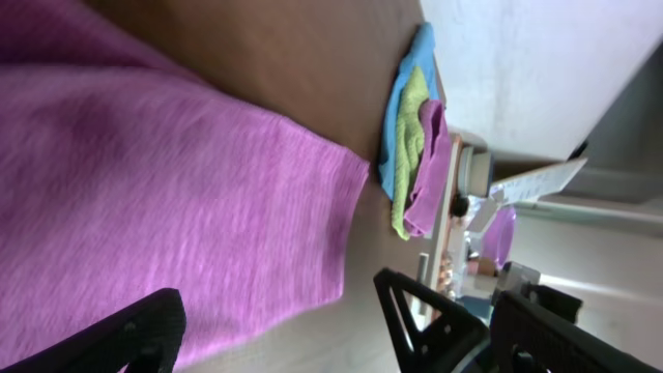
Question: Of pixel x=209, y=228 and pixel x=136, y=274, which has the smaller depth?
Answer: Pretty sure it's pixel x=136, y=274.

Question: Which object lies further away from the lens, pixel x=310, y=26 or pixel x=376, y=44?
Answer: pixel x=376, y=44

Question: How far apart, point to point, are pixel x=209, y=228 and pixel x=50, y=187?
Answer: I get 8.6 cm.

